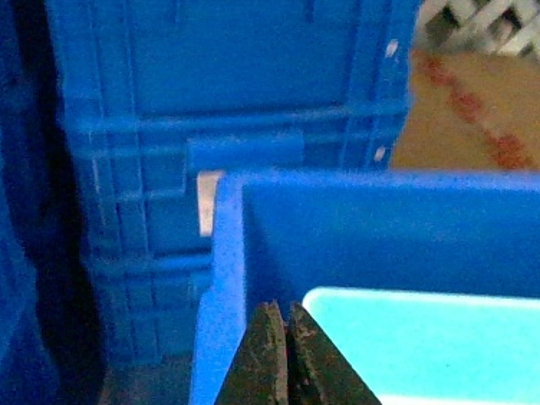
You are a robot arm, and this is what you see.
how far apart the surface at <207, 351> and the surface at <226, 185>
a) 21 cm b) 14 cm

b) 14 cm

What is the distance between the camera and the surface at <118, 193>?
a) 32 cm b) 51 cm

b) 51 cm

Say whether the surface at <226, 185> is located less than 20 cm from the camera that shot this.
a) Yes b) No

b) No

Compute the depth of the surface at <122, 167> in camera coordinates.
a) 85 cm b) 146 cm c) 50 cm d) 29 cm

c) 50 cm

